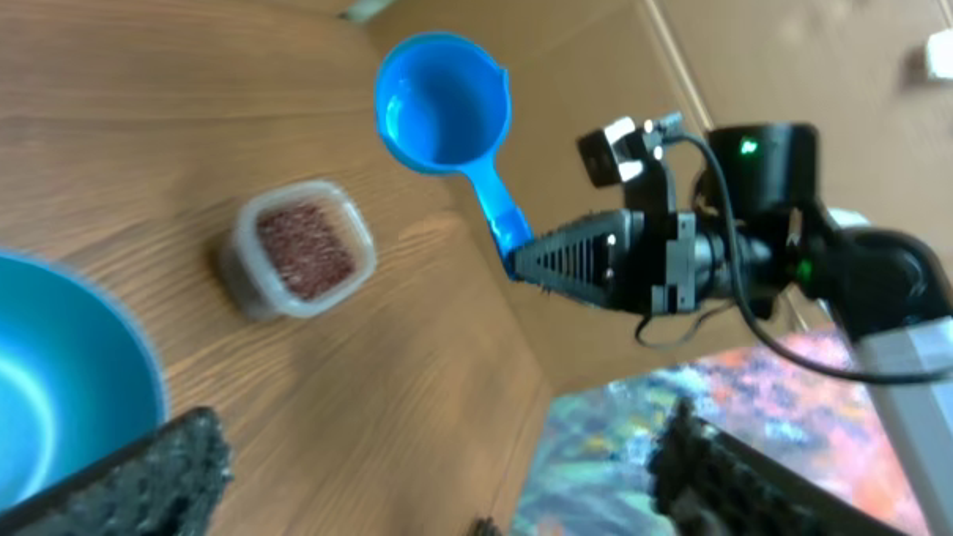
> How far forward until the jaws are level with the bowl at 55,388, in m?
~0.155 meters.
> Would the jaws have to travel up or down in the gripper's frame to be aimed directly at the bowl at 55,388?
Down.
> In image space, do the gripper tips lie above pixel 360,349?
No.
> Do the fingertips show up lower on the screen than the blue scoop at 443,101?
Yes.
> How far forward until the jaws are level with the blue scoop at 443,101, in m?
~0.299 meters.
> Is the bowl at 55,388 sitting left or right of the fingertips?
Left.
